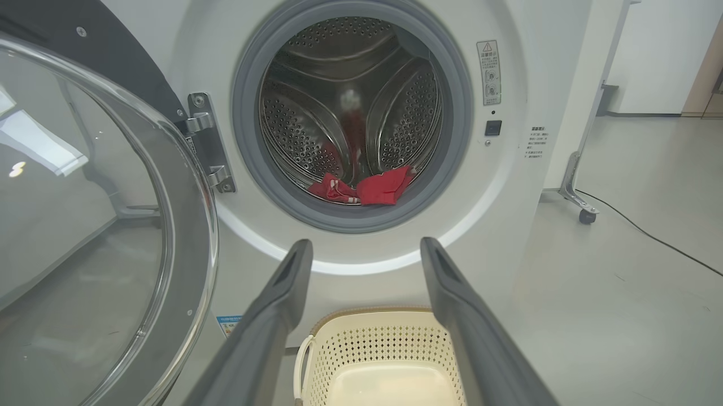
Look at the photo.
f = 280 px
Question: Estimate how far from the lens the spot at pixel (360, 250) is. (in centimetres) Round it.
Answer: That's 48 cm.

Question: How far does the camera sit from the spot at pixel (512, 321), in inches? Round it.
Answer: The depth is 27 in.

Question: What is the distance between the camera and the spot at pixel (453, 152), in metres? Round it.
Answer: 0.40 m.

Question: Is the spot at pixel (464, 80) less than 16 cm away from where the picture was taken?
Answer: No

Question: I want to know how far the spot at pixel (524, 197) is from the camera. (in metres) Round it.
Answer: 0.43 m, roughly.

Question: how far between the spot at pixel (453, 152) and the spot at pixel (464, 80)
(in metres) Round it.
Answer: ~0.10 m

